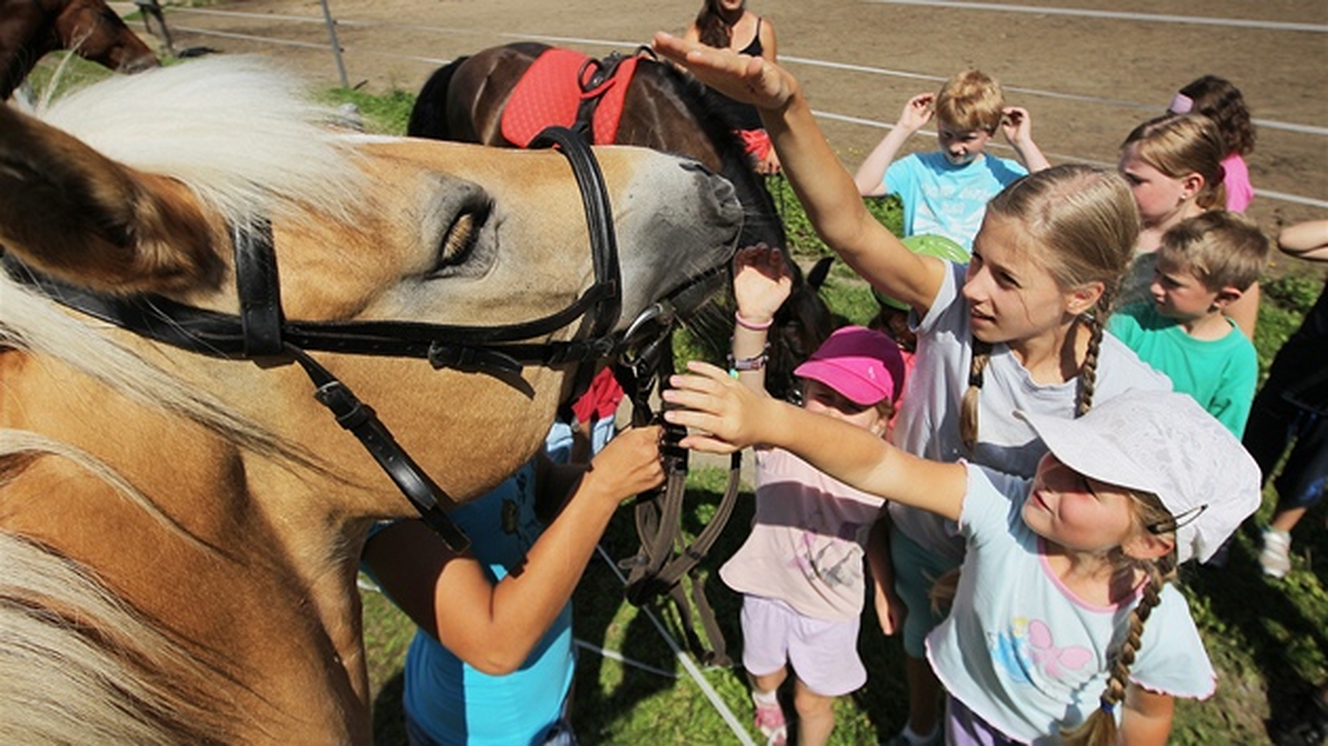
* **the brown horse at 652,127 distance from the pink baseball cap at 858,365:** 1243 millimeters
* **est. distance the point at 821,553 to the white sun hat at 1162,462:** 556 millimeters
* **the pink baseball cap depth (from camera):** 1339 millimeters
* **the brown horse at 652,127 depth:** 2371 millimeters
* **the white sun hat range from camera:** 942 millimeters
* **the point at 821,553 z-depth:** 1393 millimeters
